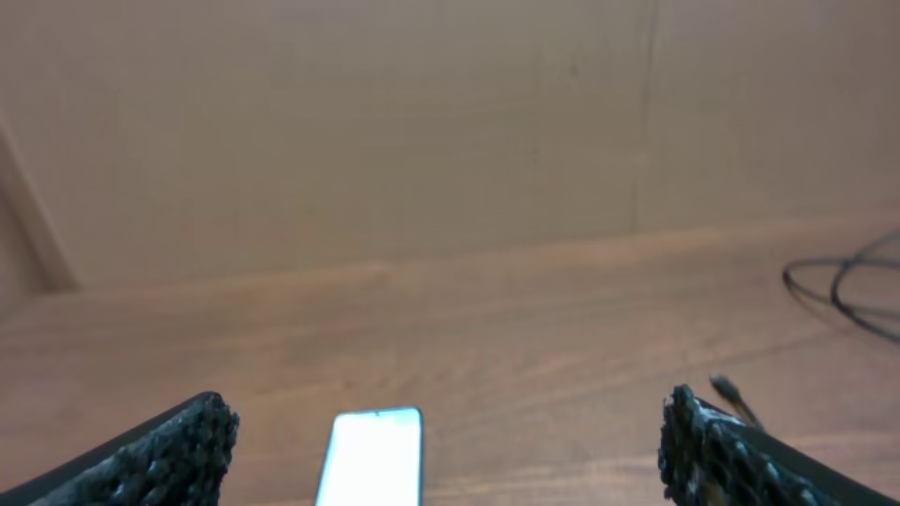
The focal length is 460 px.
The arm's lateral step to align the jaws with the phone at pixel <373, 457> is 60 mm left.
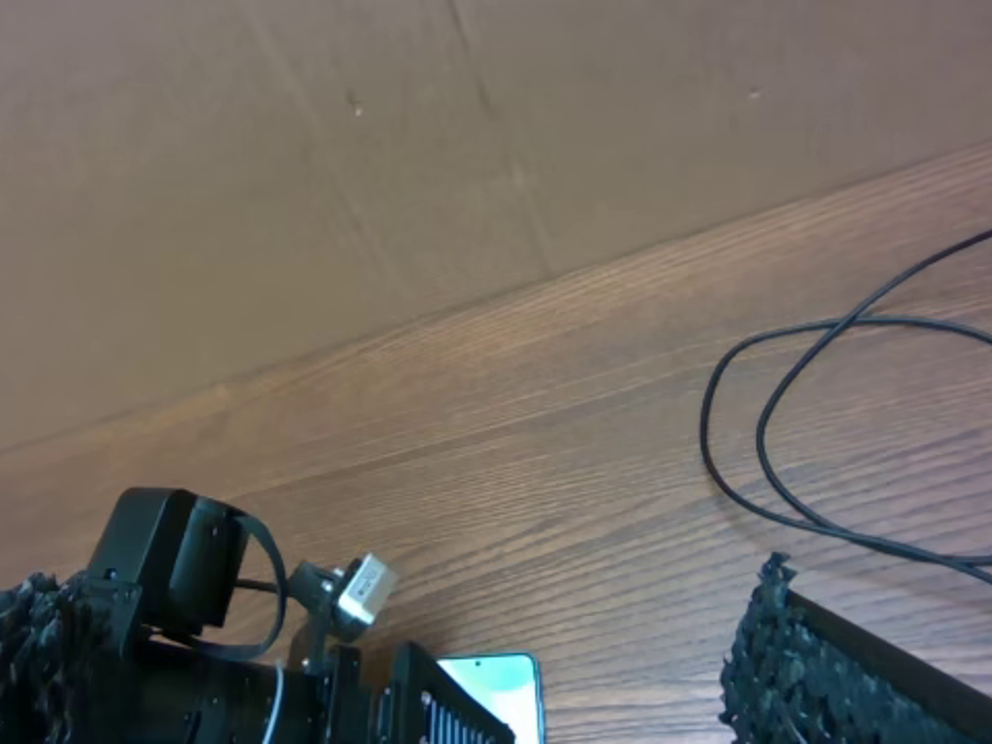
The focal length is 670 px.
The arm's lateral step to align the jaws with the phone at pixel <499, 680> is 49 mm right.
